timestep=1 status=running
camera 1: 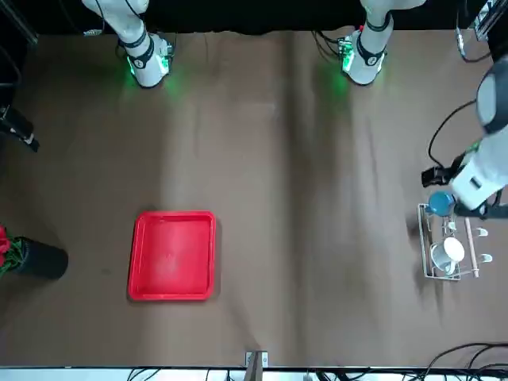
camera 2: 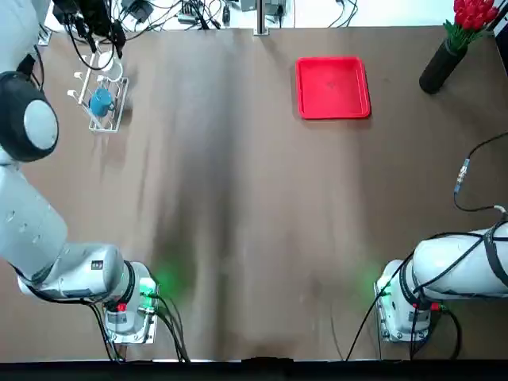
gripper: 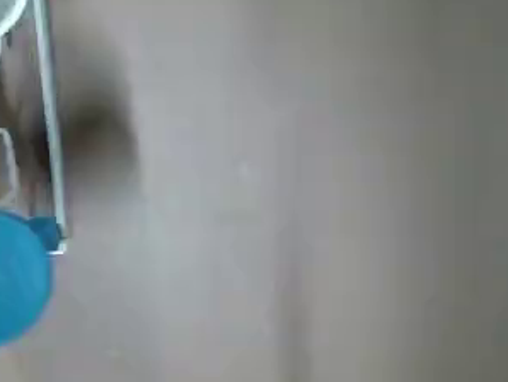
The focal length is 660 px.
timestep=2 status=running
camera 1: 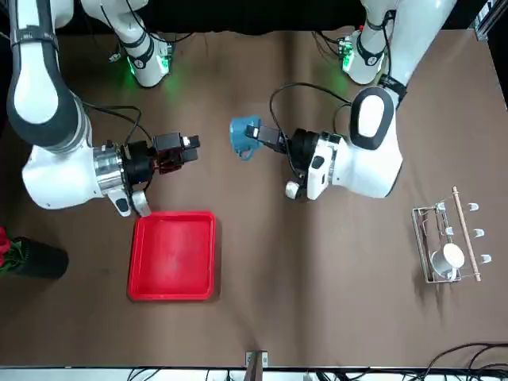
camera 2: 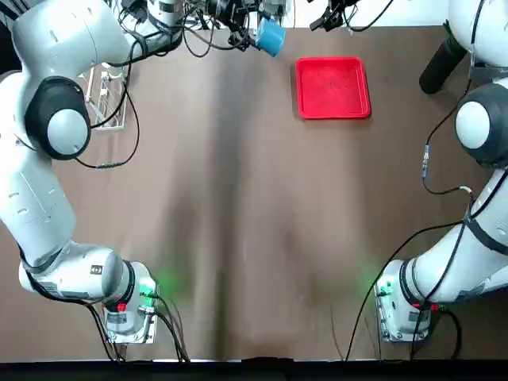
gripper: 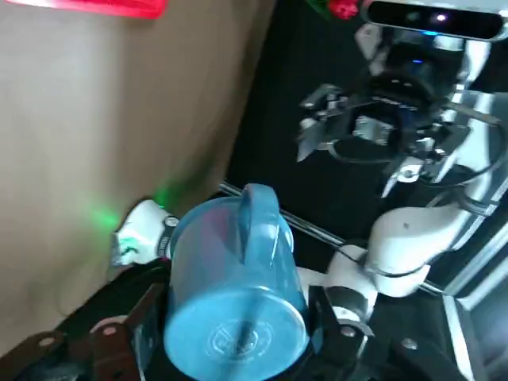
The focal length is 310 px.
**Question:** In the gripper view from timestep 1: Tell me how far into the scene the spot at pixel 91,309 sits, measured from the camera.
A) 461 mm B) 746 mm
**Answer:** A) 461 mm

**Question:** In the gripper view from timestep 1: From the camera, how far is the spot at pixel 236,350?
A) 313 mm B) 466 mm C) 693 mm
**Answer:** B) 466 mm

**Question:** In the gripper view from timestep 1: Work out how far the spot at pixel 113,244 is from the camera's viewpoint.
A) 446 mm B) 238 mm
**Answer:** A) 446 mm

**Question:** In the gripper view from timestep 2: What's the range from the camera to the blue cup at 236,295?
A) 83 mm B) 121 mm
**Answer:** B) 121 mm

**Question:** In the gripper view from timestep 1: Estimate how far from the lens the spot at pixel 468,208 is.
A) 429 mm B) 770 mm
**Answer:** A) 429 mm

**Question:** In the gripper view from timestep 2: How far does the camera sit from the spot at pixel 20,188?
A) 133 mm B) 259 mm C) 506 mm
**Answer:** C) 506 mm

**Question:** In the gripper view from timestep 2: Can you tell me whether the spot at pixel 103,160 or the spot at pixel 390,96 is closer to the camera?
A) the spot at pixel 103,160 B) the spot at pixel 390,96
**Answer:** B) the spot at pixel 390,96

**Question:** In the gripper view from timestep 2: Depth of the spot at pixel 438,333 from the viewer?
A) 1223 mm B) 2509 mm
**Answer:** A) 1223 mm

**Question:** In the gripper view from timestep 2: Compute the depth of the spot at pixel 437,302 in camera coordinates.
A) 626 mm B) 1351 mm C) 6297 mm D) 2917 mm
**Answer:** B) 1351 mm

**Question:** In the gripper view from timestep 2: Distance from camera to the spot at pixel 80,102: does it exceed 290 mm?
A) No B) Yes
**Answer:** B) Yes

